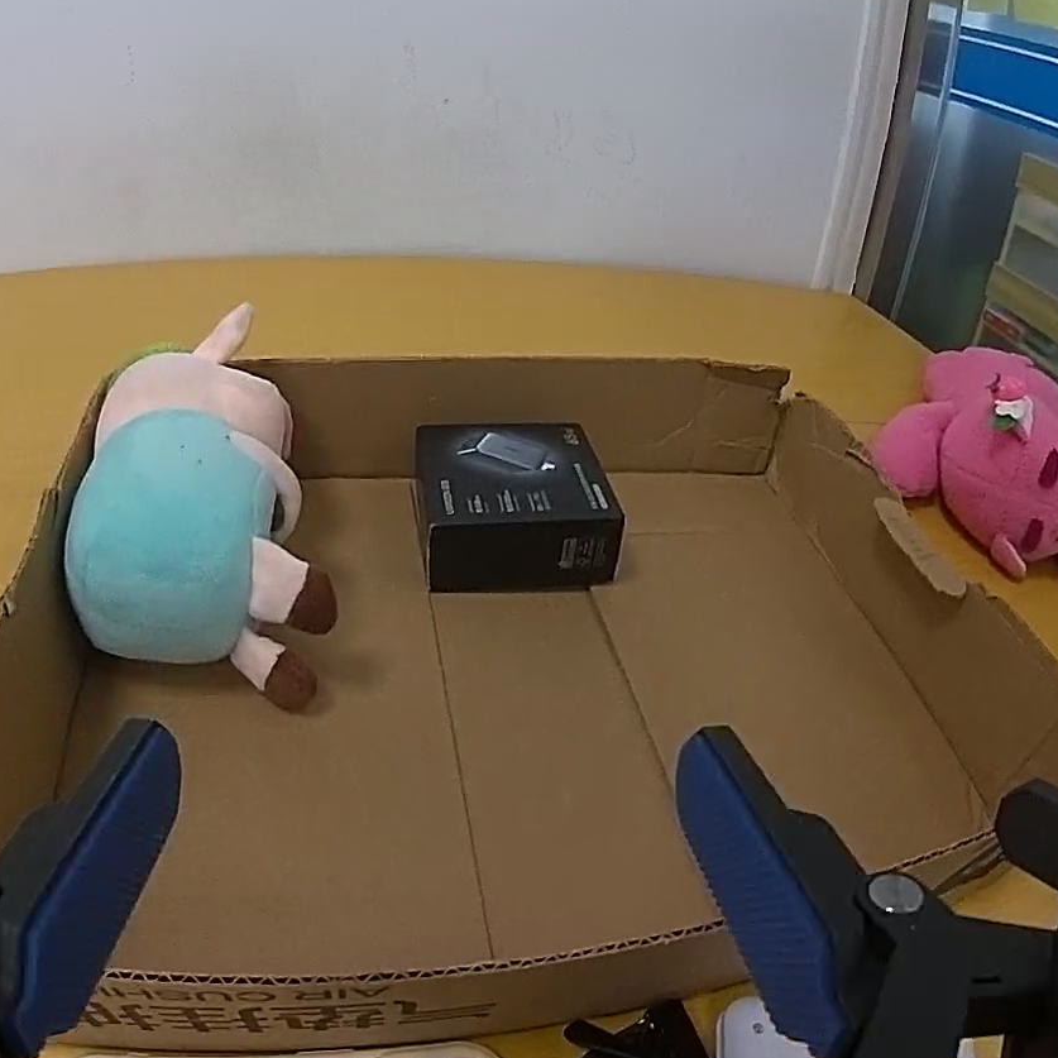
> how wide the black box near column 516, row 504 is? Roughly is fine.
Around 0.10 meters
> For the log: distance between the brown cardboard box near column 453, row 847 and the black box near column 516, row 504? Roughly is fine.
Around 0.18 meters
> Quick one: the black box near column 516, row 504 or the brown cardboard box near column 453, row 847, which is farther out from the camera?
The black box
